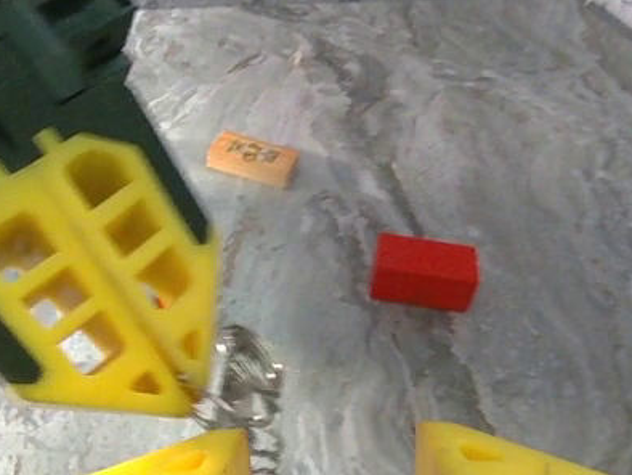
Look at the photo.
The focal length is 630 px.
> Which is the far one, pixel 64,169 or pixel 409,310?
pixel 409,310
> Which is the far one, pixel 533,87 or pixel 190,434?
pixel 533,87
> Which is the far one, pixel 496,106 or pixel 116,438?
pixel 496,106
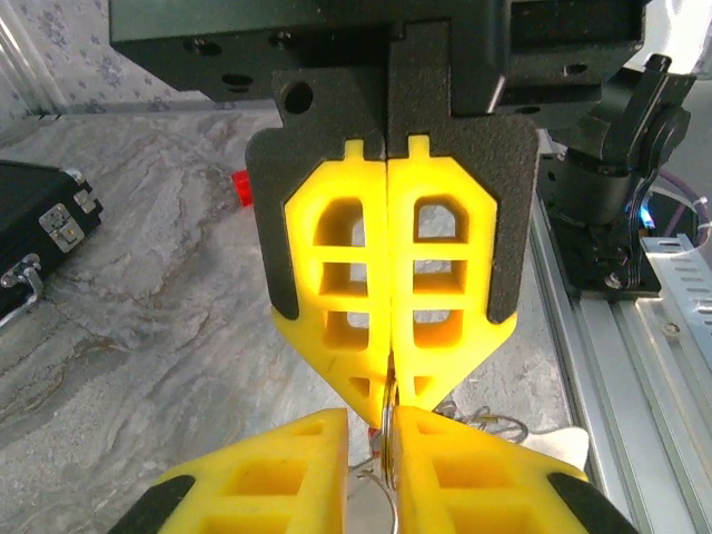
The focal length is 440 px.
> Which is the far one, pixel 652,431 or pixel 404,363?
pixel 652,431
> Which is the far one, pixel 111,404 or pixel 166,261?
pixel 166,261
